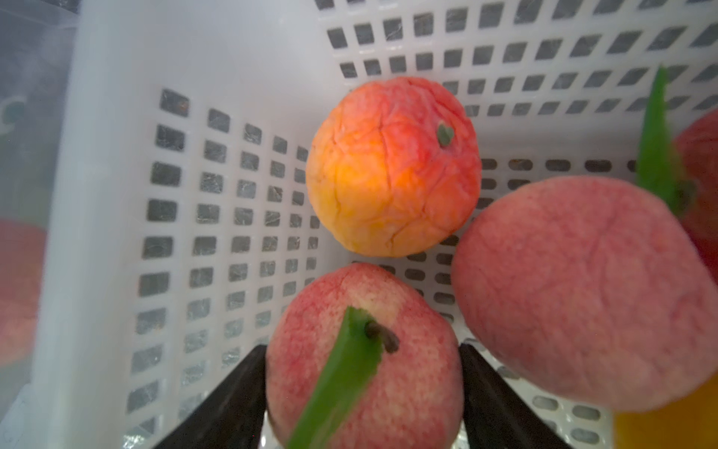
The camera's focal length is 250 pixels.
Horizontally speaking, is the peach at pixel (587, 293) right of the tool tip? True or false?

True.

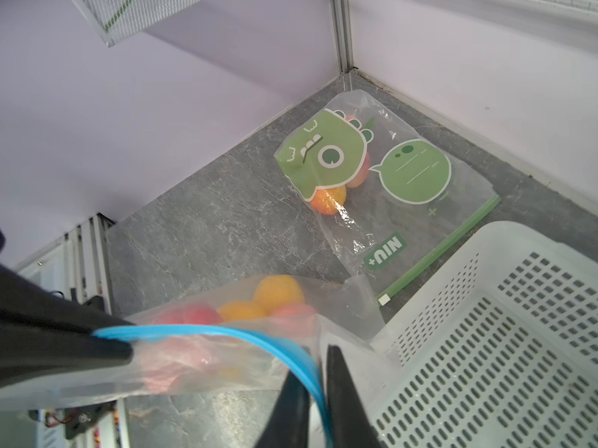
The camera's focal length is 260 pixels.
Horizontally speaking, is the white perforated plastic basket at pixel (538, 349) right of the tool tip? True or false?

True.

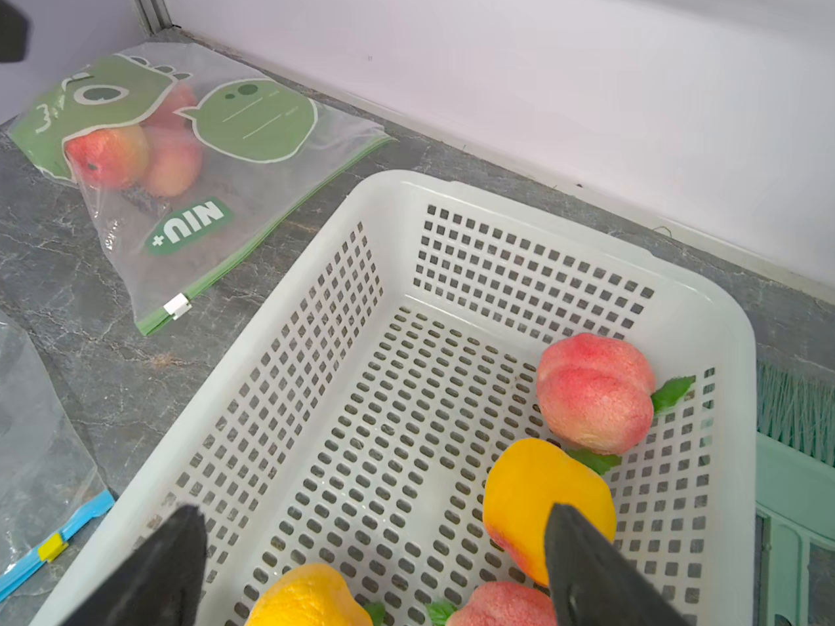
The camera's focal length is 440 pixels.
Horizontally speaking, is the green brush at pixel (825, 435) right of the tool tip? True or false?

True.

